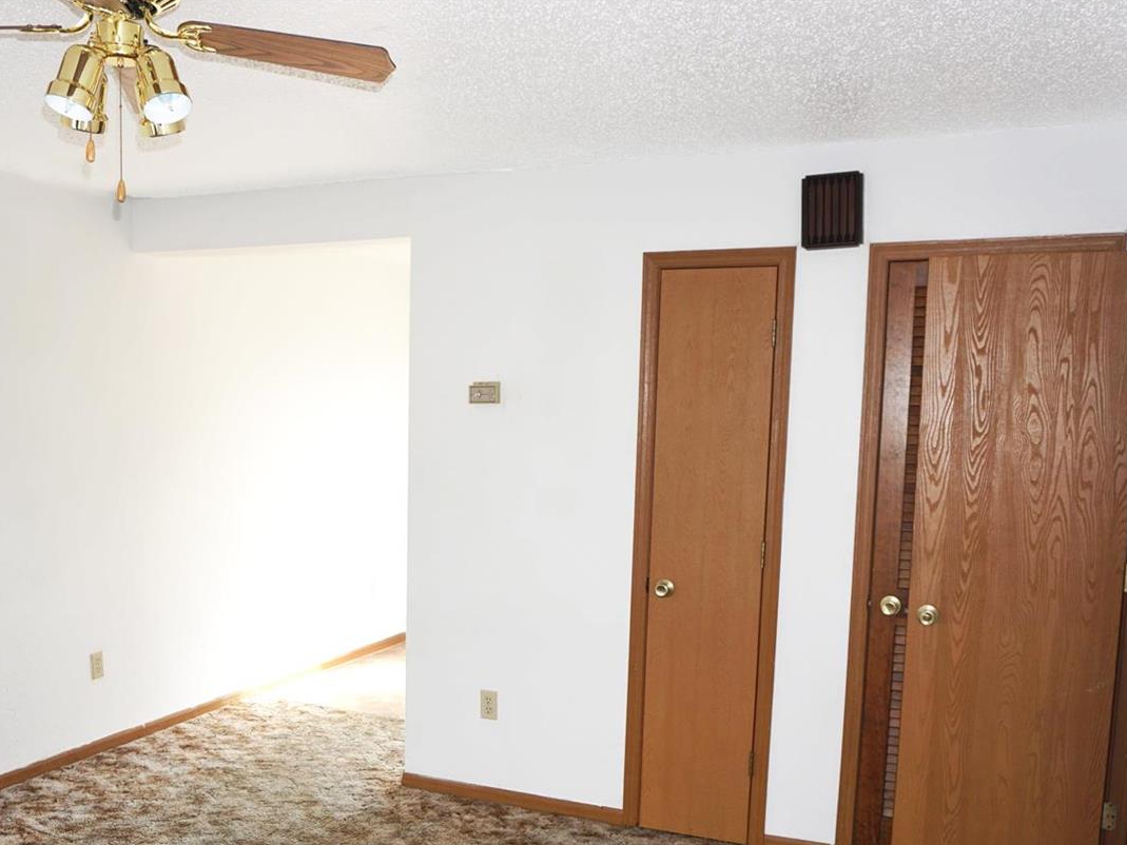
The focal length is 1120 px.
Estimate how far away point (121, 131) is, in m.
2.101
